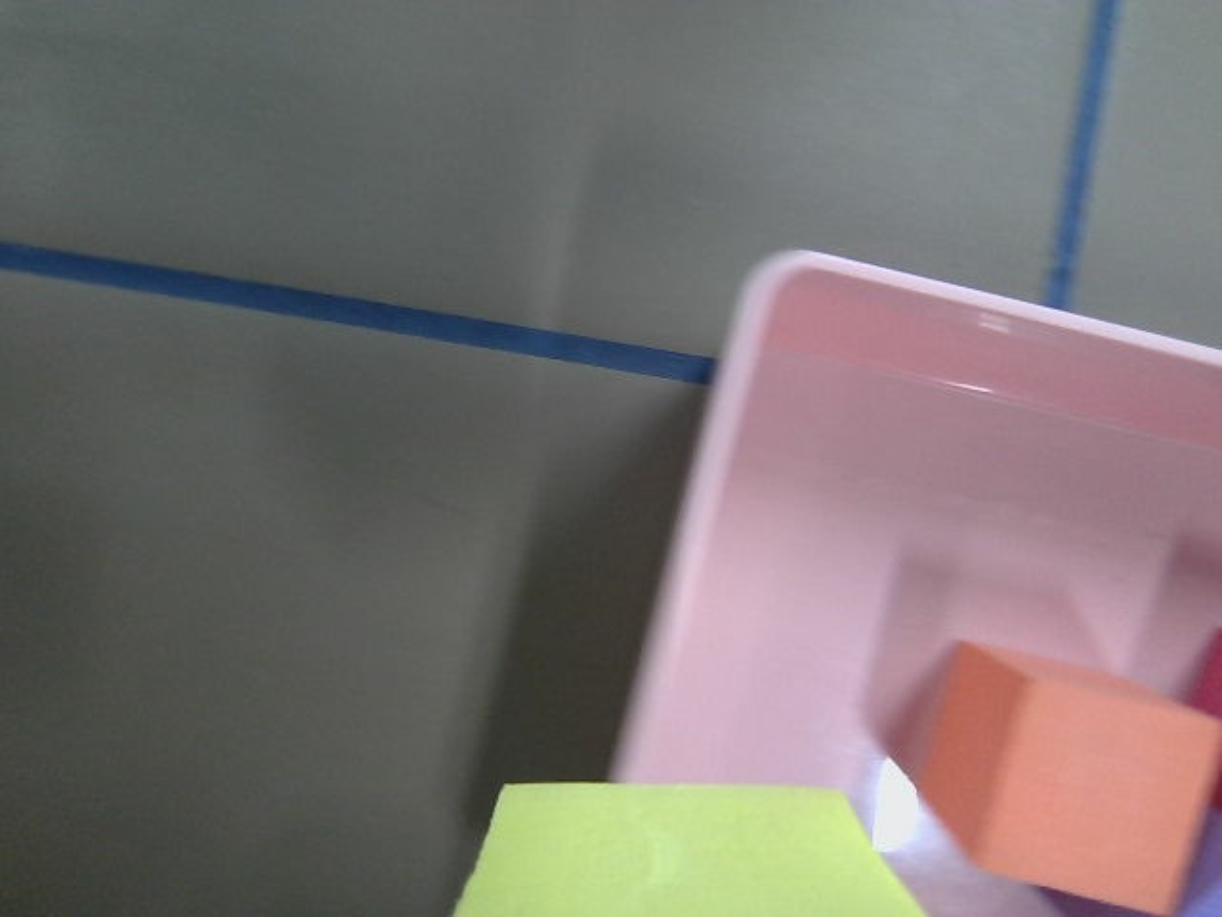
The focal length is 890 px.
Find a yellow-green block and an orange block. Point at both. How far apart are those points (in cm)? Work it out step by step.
Yellow-green block: at (569, 849), depth ≈ 12.5 cm
Orange block: at (1066, 774), depth ≈ 27.9 cm
Gap across the image ≈ 15.5 cm
Depth gap = 27.9 - 12.5 = 15.4 cm
Total distance = sqrt(gap across the image^2 + depth gap^2) = sqrt(15.5^2 + 15.4^2) = 21.8 cm
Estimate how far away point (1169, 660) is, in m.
0.333
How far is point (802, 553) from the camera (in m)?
0.328
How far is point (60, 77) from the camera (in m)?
0.319
